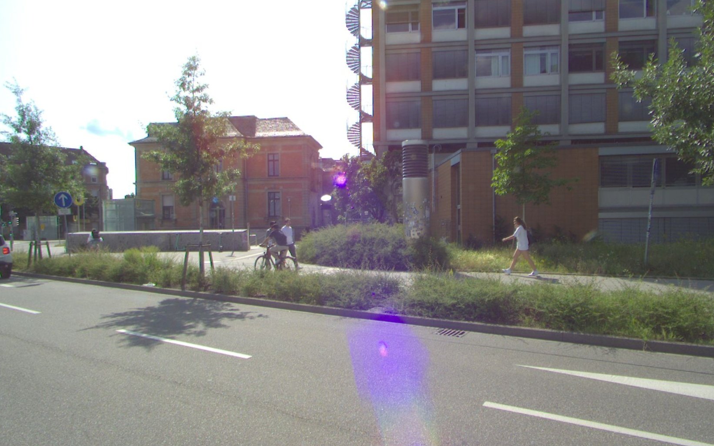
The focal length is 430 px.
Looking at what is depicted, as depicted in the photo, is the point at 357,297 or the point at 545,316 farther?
the point at 357,297

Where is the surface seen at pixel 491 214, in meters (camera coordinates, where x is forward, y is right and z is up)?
(21.17, 6.65, 0.39)

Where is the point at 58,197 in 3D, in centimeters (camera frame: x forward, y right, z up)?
(1588, -1107, 90)

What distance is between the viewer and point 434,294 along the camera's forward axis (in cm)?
791

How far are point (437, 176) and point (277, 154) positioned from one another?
2409 centimetres

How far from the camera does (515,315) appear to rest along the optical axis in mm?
7560

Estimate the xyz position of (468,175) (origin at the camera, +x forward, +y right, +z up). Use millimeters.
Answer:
(21366, 5553, 2268)

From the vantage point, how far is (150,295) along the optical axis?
10848 millimetres

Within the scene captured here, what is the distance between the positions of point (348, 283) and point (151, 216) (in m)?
37.3

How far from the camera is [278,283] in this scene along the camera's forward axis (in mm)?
9743

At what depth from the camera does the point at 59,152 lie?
1850 centimetres

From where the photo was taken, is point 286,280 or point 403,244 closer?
point 286,280

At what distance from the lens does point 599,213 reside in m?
20.5

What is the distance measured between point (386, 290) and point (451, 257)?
5218 mm

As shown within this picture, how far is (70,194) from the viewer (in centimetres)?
1617

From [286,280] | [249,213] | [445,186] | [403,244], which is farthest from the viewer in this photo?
[249,213]

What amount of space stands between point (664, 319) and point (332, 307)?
5.55 metres

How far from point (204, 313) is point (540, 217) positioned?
56.6 feet

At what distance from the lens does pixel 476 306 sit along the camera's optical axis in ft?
24.5

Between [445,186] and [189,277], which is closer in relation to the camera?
[189,277]

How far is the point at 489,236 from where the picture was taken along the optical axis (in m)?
21.2

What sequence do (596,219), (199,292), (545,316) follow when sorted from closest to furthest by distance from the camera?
(545,316) < (199,292) < (596,219)

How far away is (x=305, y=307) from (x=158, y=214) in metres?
45.2
